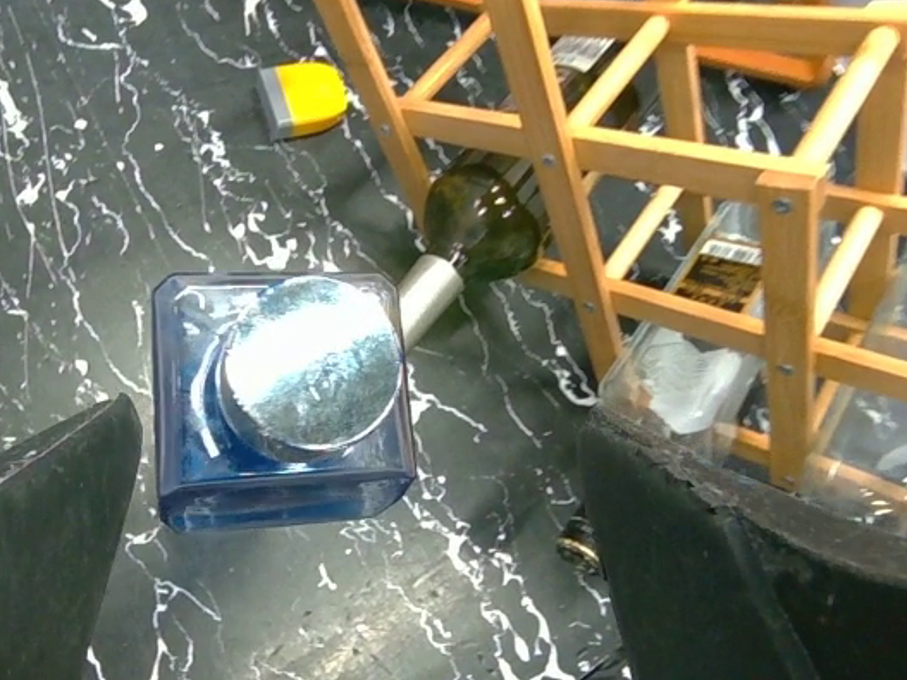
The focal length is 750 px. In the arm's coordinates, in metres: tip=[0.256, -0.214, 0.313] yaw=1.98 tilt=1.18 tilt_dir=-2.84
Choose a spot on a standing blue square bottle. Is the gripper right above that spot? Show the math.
Standing blue square bottle: at (283, 422)
Going straight down, the gripper lands at: (353, 414)
Error right in the picture ~ -0.015 m
Error up in the picture ~ -0.004 m
Picture right, in the arm's axes = (cos(yaw), sin(yaw)) = (cos(1.98), sin(1.98)) = (-0.398, 0.917)
Picture up, in the arm's axes = (-sin(yaw), cos(yaw)) = (-0.917, -0.398)
Move = error right * picture right + error up * picture up = -0.015 * (-0.398, 0.917) + (-0.004) * (-0.917, -0.398) = (0.010, -0.012) m
Goal = tip + move = (0.256, -0.214) + (0.010, -0.012) = (0.266, -0.226) m
Distance to move = sqrt(0.010**2 + (-0.012)**2) = 0.016 m
Lined up (within 0.02 m)? 0.016 < 0.02, so yes
